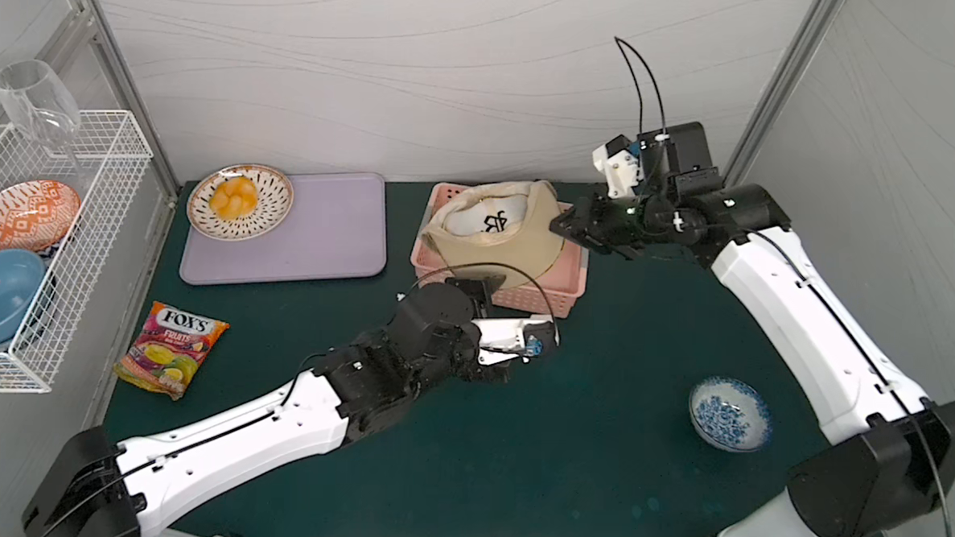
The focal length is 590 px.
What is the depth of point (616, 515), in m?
0.825
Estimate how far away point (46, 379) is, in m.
0.599
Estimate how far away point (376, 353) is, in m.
0.593
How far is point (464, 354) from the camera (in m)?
0.640
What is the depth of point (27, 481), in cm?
81.5
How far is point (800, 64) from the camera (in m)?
1.025
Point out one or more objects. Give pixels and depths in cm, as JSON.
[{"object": "patterned plate with yellow food", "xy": [231, 202], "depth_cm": 115.5}, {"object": "Fox's candy bag", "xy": [173, 340], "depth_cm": 98.2}, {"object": "clear glass cup", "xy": [49, 116], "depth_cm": 70.0}, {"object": "orange patterned bowl", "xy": [35, 214], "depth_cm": 72.6}]
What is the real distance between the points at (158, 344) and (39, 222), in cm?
30.9
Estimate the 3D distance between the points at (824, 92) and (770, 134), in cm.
15.0
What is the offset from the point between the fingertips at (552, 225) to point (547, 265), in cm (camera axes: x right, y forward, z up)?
-1.2, -2.7, -5.2
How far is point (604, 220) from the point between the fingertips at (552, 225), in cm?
10.9
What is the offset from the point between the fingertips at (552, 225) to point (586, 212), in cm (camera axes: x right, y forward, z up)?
1.7, -10.8, 1.4
